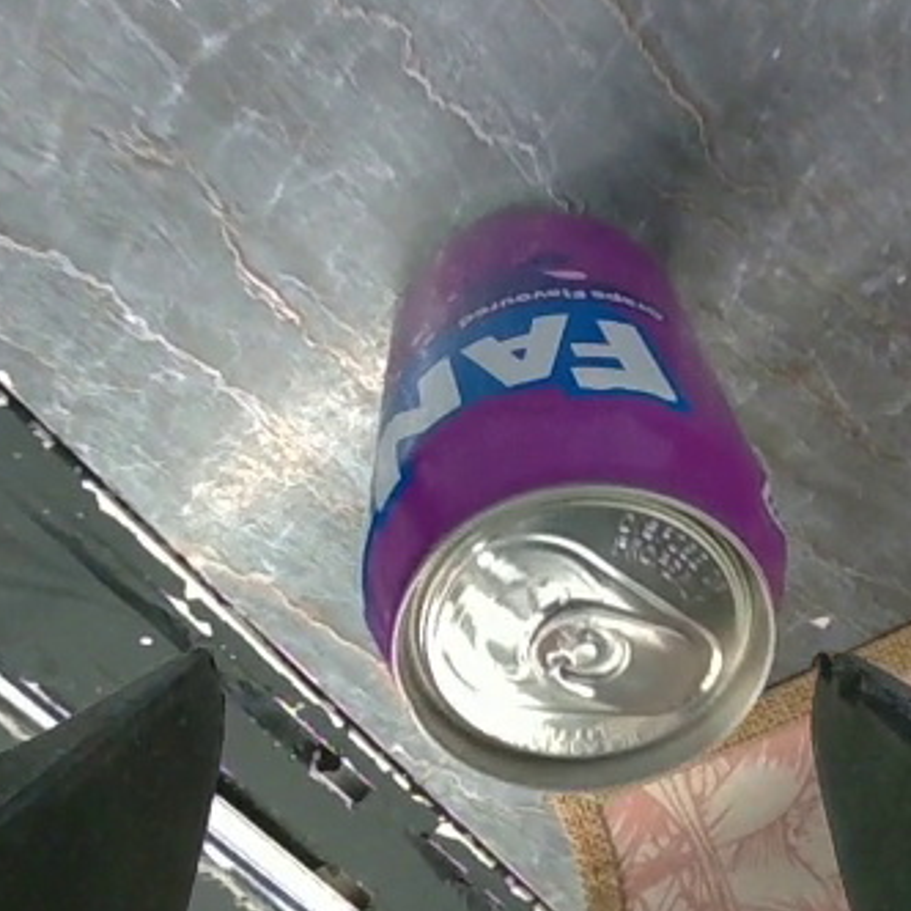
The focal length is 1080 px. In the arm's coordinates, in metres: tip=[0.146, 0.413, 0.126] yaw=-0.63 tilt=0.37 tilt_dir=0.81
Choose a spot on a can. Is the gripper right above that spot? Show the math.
Can: pixel (569, 552)
Where the gripper would land: (512, 674)
Offset right in the picture ≈ 0.007 m
Offset up in the picture ≈ 0.020 m
Picture right, in the arm's axes = (cos(yaw), sin(yaw)) = (cos(-0.63), sin(-0.63)) = (0.808, -0.589)
Picture up, in the arm's axes = (-sin(yaw), cos(yaw)) = (0.589, 0.808)
Move = offset right × picture right + offset up × picture up = 0.007 × (0.808, -0.589) + 0.020 × (0.589, 0.808) = (0.017, 0.012) m
New position = tip + move = (0.146, 0.413) + (0.017, 0.012) = (0.163, 0.425) m
Length of the move = √(0.017² + 0.012²) = 0.021 m
Lined up (within 0.02 m)? 0.021 ≥ 0.02, so no
